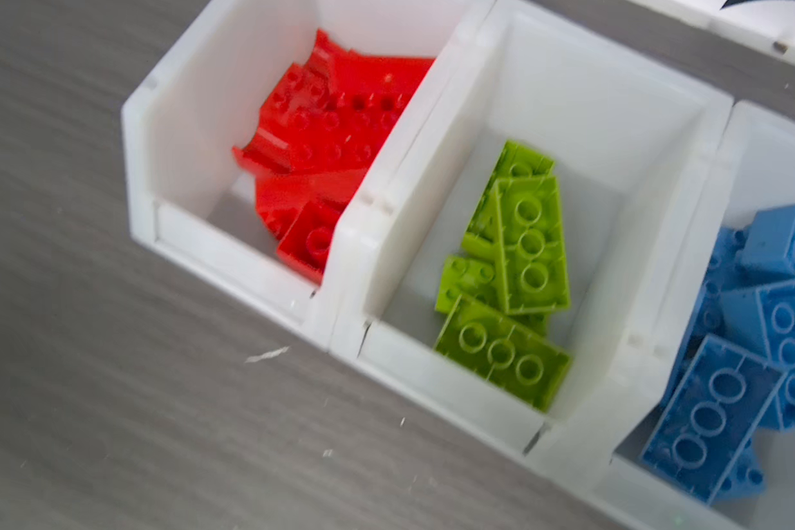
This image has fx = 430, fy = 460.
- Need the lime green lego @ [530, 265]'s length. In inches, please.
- 2.6 in.
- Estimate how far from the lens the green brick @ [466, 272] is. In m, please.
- 0.237 m.
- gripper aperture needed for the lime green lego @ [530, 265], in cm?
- 3.4 cm.
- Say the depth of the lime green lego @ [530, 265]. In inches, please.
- 8.5 in.
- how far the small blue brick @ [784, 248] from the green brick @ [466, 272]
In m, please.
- 0.154 m.
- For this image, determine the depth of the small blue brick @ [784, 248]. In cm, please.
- 21.0 cm.
